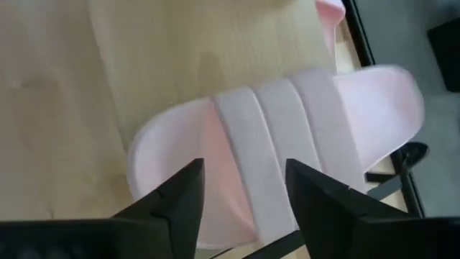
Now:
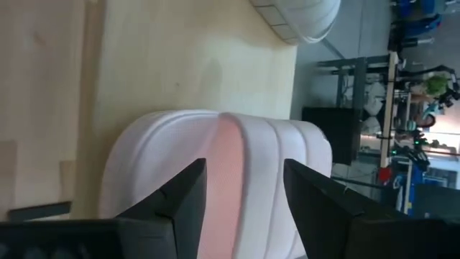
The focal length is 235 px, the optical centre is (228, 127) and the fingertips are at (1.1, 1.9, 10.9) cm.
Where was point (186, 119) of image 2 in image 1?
[175, 115]
